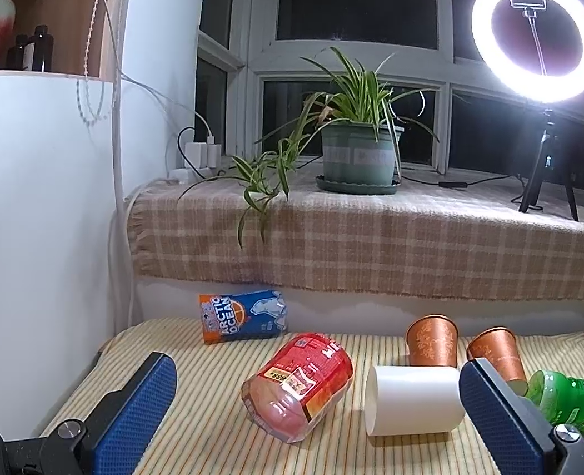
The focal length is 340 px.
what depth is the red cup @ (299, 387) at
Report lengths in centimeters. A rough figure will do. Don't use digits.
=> Twenty-eight centimetres.
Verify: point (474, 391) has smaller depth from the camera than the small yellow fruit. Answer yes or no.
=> Not in the image.
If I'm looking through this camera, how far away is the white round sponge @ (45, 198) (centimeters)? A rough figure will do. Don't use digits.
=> No white round sponge in view.
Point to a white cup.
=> (413, 400)
